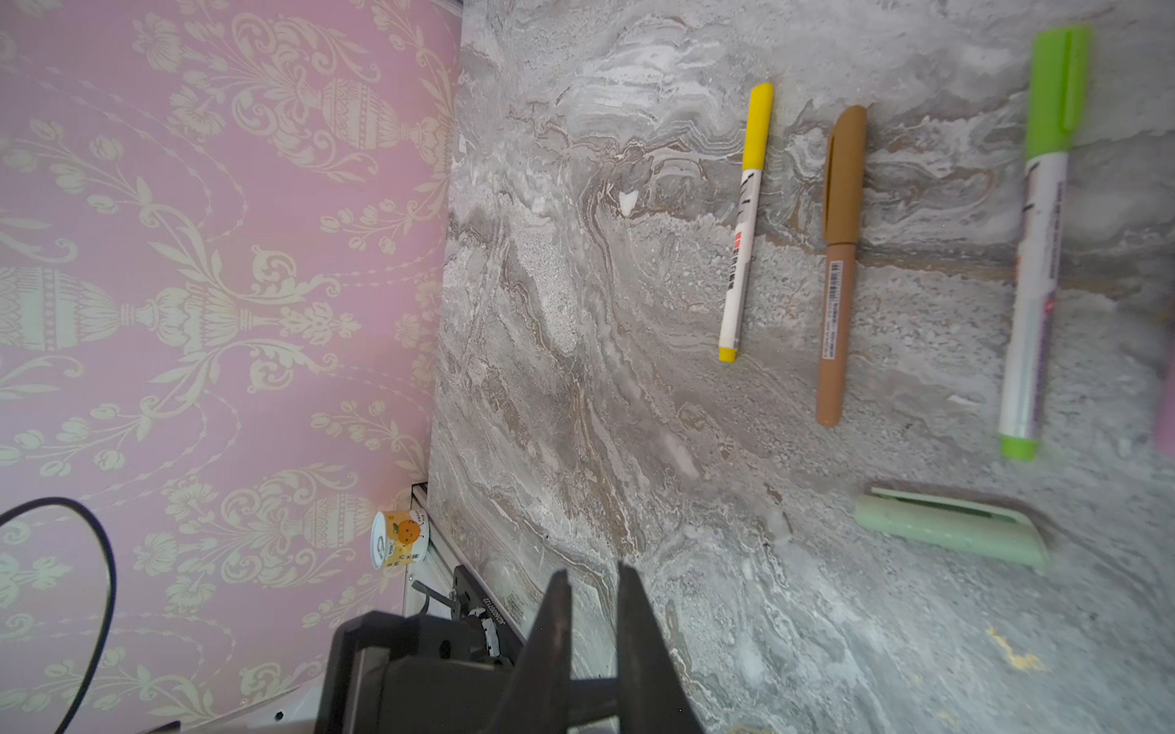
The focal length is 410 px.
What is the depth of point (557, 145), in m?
0.388
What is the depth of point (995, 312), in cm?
15.8
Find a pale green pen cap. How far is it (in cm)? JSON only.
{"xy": [950, 530], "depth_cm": 15.8}
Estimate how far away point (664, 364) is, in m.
0.283
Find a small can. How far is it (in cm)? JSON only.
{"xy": [399, 537], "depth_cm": 59.8}
